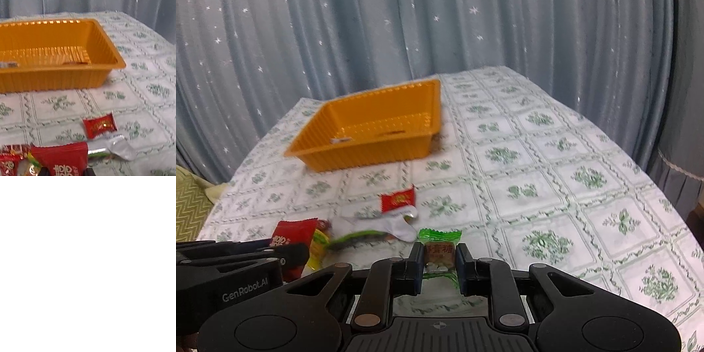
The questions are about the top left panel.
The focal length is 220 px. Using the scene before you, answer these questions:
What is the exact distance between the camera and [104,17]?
0.782 metres

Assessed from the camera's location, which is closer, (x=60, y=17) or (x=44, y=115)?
(x=44, y=115)

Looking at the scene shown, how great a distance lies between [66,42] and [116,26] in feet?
0.843

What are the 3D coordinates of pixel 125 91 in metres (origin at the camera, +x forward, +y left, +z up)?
(0.401, -0.070, -0.005)

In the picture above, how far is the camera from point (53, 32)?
49.4cm

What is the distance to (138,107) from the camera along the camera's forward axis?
1.199ft

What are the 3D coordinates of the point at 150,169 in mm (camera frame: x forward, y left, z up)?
(260, -84, -102)

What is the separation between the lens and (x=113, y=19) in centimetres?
75.8

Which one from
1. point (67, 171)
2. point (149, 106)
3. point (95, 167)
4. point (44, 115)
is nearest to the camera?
point (67, 171)

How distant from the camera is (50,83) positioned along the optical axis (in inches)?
14.55

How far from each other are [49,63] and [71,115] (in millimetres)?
165

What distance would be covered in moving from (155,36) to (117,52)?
331mm

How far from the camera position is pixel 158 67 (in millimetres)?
489

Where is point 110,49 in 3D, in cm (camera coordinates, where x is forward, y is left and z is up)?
(39.9, -4.2, 7.2)

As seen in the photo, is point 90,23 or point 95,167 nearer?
point 95,167

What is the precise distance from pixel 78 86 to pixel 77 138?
118 mm

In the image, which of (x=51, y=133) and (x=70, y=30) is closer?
(x=51, y=133)

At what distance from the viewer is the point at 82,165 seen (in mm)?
146

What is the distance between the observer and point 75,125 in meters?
0.318

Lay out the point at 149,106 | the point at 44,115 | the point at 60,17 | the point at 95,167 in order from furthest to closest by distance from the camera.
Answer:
the point at 60,17, the point at 149,106, the point at 44,115, the point at 95,167

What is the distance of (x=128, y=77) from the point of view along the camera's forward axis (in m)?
0.440

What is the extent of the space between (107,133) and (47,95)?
0.425ft

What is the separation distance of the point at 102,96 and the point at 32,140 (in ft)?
0.497
